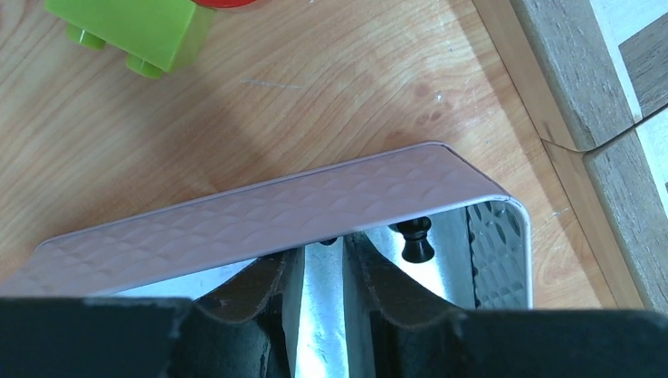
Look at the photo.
The depth at point [291, 88] is 5.4 in.
Between point [376, 195] and point [449, 222], the lens is nearest to point [376, 195].
For point [157, 12] versus point [504, 99], closer to the camera is point [157, 12].
The distance from the camera to point [299, 66] is 5.3 in.
